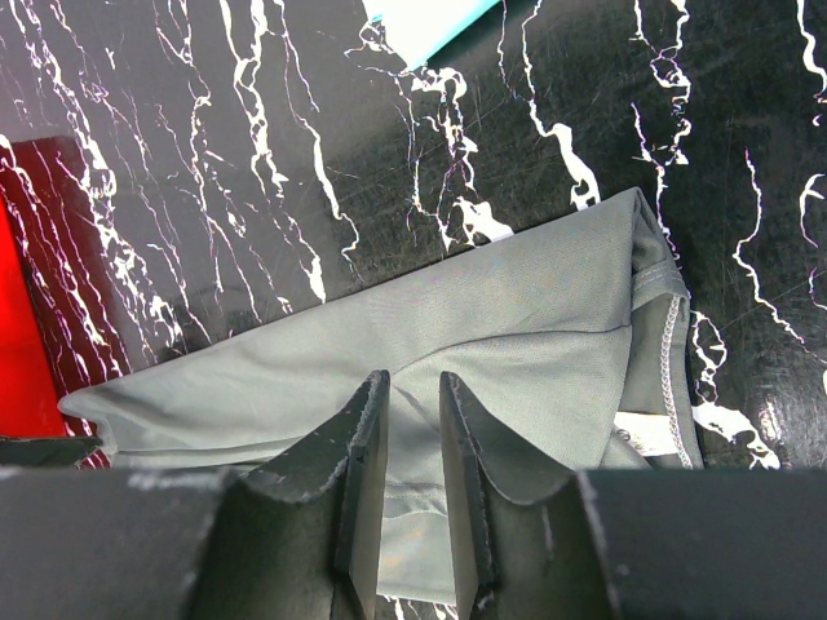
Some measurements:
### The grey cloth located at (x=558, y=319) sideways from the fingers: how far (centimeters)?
7 cm right

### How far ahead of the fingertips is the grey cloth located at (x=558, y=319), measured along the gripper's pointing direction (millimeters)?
75 mm

